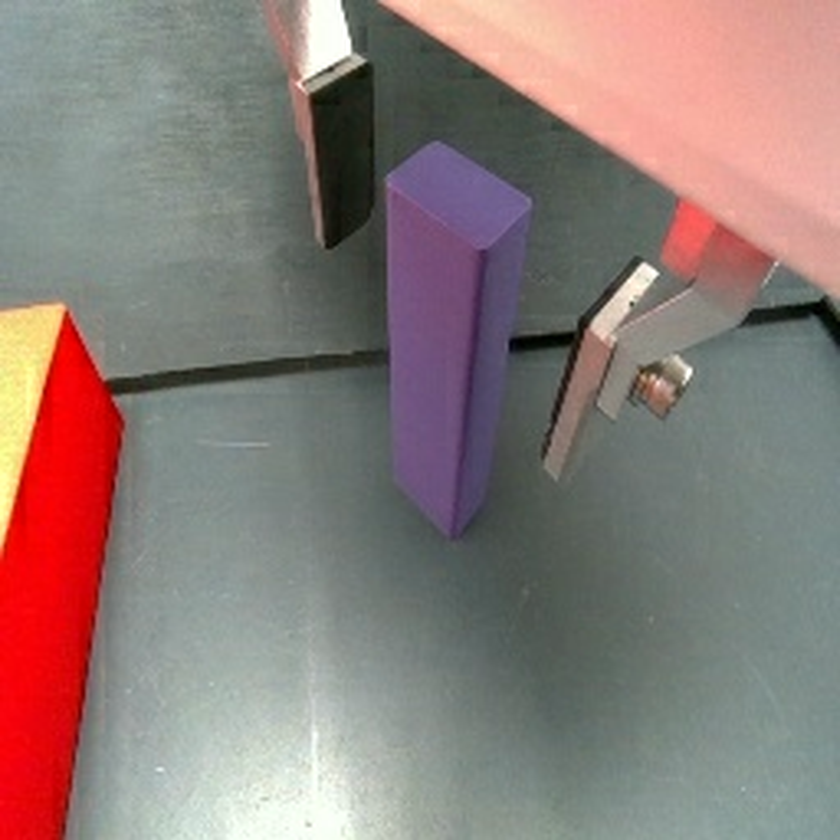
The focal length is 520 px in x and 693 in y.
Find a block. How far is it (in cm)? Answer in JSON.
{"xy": [457, 231], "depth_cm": 11.8}
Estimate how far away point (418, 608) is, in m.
0.18
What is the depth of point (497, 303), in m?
0.13
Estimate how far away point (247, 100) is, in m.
0.21
